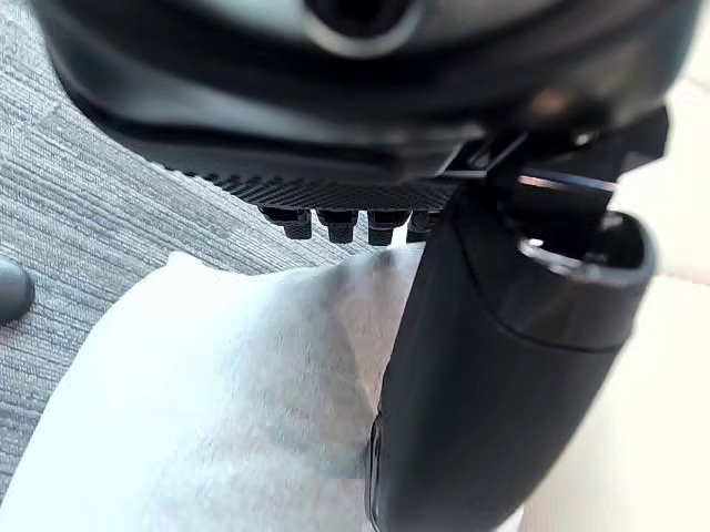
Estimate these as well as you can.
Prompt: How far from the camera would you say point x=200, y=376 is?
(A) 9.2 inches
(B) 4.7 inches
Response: B

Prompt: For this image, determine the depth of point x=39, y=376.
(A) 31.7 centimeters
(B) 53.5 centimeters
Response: A

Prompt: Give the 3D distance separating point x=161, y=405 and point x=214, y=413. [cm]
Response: 2.1 centimeters.

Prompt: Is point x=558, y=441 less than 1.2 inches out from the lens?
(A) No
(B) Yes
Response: A

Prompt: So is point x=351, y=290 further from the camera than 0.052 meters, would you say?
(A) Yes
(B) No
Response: A

